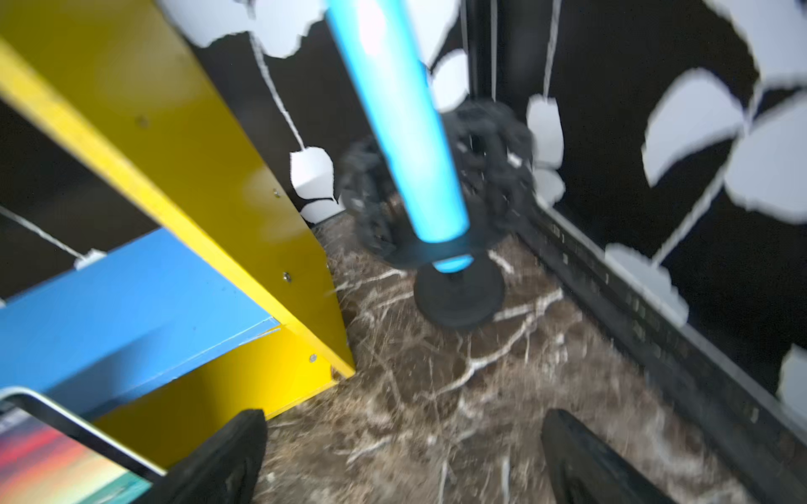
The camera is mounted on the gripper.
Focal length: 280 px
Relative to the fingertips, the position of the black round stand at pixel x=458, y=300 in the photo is higher.
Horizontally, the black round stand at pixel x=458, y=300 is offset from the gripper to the right.
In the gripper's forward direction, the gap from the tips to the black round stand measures 0.215 meters.
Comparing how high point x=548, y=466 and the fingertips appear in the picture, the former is lower.
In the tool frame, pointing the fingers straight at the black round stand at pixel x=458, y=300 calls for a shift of 0.066 meters right and 0.101 meters down.
